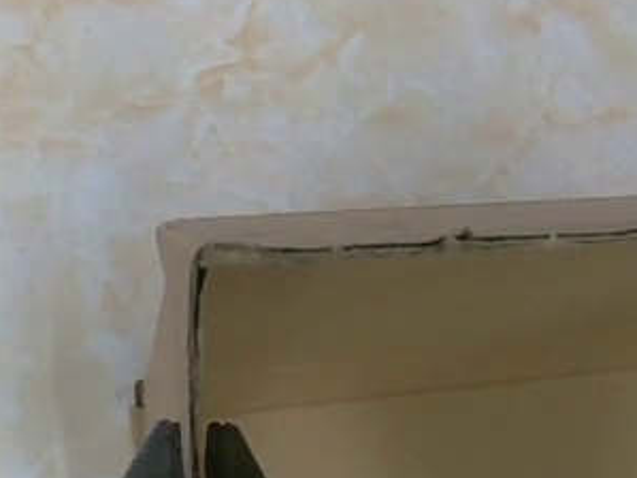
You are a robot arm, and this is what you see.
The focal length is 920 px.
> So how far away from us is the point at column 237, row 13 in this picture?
It's 16.3 inches away.
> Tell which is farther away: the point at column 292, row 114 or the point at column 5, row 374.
The point at column 292, row 114 is the farther one.
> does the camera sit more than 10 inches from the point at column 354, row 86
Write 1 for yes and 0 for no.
1
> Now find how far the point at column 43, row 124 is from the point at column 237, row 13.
~3.9 inches
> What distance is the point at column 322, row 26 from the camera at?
16.6 inches.
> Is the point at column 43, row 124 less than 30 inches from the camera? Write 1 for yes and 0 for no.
1
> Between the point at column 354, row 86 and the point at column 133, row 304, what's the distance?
Roughly 5.4 inches.
